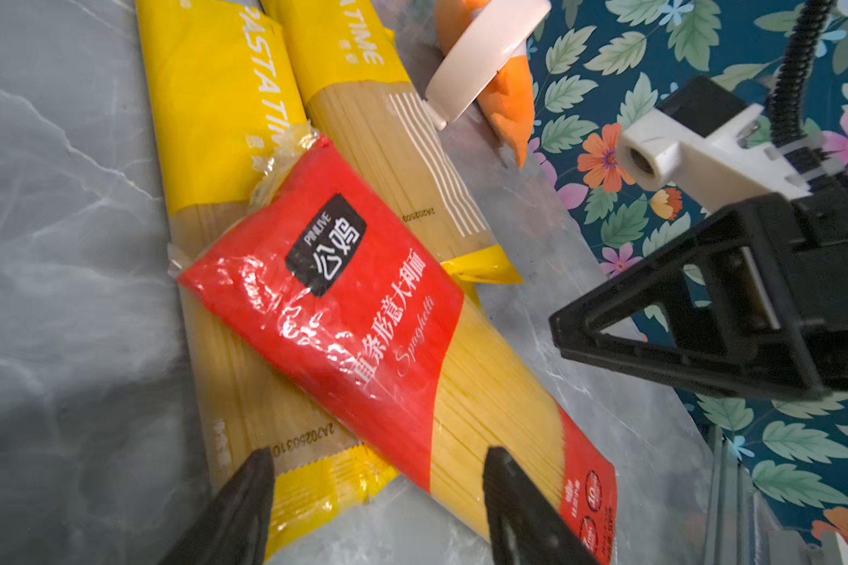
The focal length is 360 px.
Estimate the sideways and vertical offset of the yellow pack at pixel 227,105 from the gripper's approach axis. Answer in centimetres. 7.6 to the left, 7.4 up
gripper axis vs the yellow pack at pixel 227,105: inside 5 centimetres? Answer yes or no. No
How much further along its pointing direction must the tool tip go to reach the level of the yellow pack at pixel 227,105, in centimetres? 13.6
